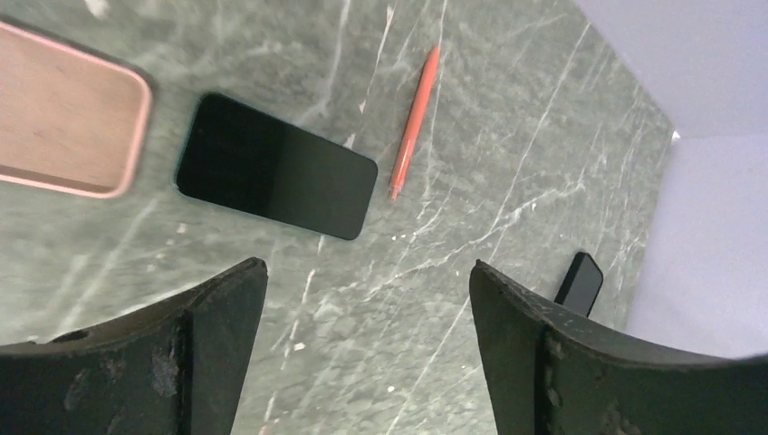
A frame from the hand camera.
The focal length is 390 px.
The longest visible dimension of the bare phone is 0.142 metres.
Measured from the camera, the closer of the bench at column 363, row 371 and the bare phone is the bare phone.
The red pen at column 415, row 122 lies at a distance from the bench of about 0.226 metres.
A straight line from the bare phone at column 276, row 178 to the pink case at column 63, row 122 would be 0.122 metres long.
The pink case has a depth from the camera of 0.212 metres.
